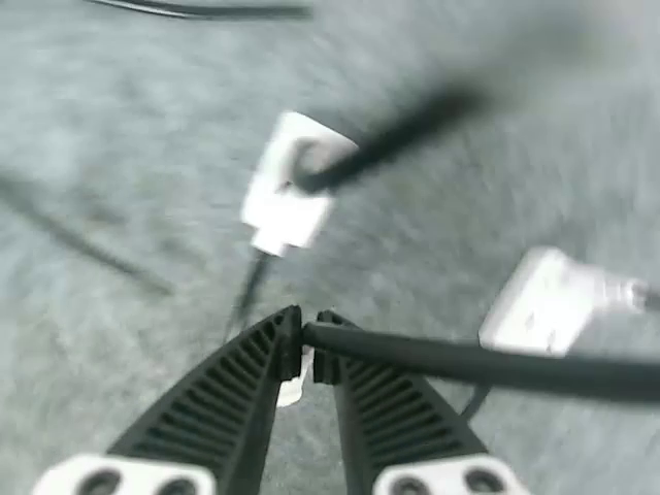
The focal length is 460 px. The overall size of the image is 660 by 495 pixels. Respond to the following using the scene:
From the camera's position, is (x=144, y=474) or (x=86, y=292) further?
(x=86, y=292)

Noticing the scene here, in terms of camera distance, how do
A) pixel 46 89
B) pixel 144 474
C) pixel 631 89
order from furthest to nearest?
pixel 631 89 > pixel 46 89 > pixel 144 474

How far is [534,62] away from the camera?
8.49 inches

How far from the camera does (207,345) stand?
0.205m

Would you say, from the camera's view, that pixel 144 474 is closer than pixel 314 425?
Yes

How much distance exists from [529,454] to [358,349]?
0.517 ft

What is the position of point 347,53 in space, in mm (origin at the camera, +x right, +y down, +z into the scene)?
(3, -87, 208)

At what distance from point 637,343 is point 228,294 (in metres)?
0.195

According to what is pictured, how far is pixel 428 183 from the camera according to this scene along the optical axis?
0.212 meters

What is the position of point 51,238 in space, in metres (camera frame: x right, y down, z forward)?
(-0.123, -0.004, 0.199)

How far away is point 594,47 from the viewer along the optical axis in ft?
0.717

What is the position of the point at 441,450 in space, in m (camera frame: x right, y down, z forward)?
(0.018, 0.036, 0.083)

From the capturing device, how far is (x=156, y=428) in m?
0.084

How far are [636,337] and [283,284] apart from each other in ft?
0.560

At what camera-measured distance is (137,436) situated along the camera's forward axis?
0.269 feet

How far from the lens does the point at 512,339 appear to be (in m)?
0.200

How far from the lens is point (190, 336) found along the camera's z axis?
204 mm

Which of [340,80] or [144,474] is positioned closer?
[144,474]

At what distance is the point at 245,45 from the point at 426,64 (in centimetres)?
8.1

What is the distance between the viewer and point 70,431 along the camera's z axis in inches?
7.85

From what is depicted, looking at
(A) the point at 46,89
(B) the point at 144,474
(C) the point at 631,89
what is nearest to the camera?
(B) the point at 144,474

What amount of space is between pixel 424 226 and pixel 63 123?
163 mm

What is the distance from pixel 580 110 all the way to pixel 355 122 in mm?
106
